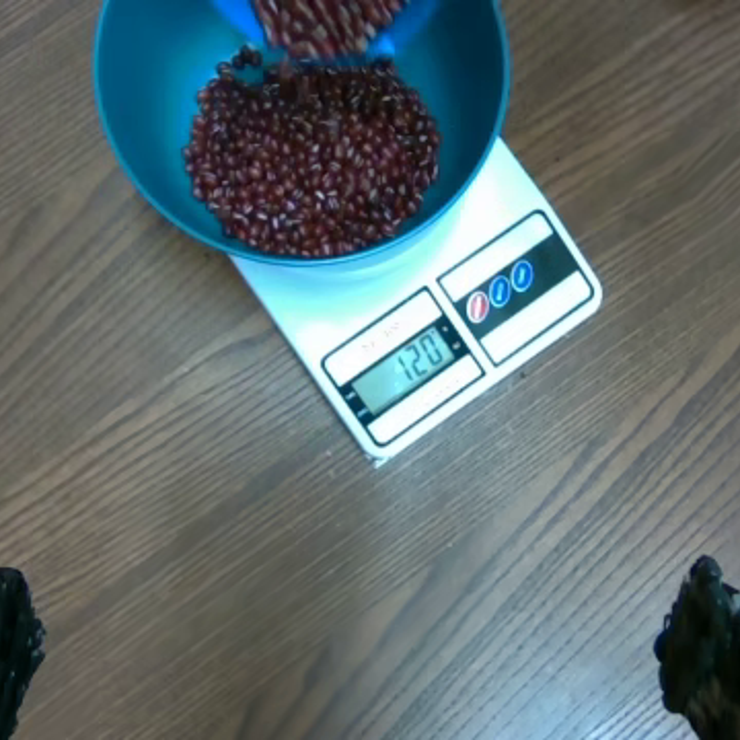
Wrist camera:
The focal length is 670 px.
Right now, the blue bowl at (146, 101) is 27 cm from the gripper tips.
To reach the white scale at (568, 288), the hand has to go right.
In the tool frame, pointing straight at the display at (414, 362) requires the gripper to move down.
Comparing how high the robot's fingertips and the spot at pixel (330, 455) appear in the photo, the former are lower.
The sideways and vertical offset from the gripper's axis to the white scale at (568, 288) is 11 cm right and 4 cm down.
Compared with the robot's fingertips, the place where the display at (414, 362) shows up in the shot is higher.
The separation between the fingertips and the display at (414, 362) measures 26 cm.
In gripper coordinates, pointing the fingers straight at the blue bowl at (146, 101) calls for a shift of 10 cm left and 5 cm up.
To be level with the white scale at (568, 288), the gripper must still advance 27 cm.
